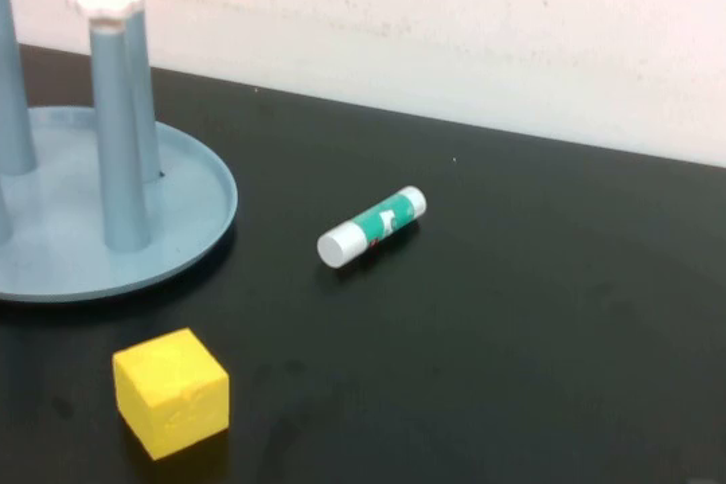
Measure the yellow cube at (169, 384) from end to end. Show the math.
Real size ≈ 4.8 cm
Opposite edges: (149, 340), (195, 442)
Size in the image = √((195 − 149)² + (442 − 340)²) = 112 px
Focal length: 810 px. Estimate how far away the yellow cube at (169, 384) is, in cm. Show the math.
Distance from the camera = focal length × real size ÷ size in the image = 810 × 4.8 ÷ 112 = 34.7 cm
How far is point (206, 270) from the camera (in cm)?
44.2
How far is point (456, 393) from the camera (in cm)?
39.9
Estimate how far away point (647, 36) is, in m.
0.595
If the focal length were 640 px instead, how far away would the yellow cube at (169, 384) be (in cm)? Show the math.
Distance from the camera = focal length × real size ÷ size in the image = 640 × 4.8 ÷ 112 = 27.4 cm
